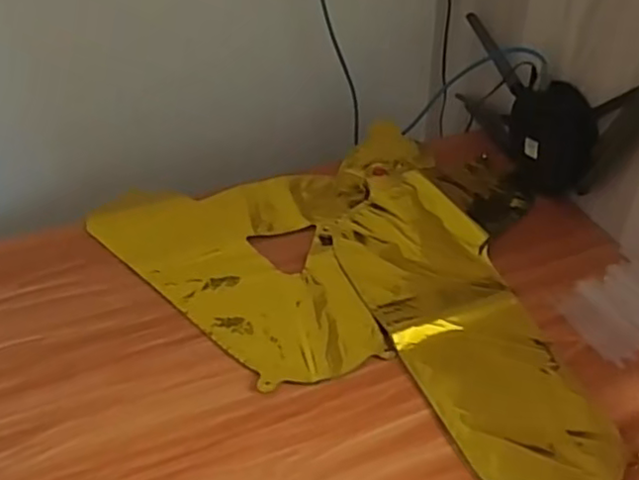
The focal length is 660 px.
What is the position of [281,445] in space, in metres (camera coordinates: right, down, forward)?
(-0.029, 0.157, 0.501)

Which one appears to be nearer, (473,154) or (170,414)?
(170,414)

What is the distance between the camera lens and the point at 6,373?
56.9 centimetres

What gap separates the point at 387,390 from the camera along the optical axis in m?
0.537

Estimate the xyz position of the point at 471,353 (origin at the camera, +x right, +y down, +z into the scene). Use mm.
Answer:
(130, 98, 565)

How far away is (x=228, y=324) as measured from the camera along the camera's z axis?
0.594 meters

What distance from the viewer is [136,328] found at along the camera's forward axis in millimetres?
599

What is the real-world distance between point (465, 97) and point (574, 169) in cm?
22.8

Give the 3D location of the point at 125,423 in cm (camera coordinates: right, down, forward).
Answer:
(-15.7, 14.7, 52.6)

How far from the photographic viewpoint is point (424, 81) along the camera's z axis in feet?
3.094

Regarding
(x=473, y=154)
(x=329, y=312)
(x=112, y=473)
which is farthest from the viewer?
(x=473, y=154)

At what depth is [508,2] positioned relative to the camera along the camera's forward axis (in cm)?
73.9

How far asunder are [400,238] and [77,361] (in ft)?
1.082

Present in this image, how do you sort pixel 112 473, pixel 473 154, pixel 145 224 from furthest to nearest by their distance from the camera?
pixel 473 154 > pixel 145 224 > pixel 112 473

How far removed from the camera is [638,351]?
55.6cm

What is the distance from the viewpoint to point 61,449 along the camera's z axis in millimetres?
508

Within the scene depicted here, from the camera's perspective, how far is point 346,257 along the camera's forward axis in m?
0.652

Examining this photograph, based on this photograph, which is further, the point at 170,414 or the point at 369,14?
the point at 369,14

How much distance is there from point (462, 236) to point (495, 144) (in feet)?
0.563

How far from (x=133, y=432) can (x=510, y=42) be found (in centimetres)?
57.2

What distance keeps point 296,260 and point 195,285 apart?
0.333ft

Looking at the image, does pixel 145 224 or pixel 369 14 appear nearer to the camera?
pixel 145 224

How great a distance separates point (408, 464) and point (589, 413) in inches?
5.99
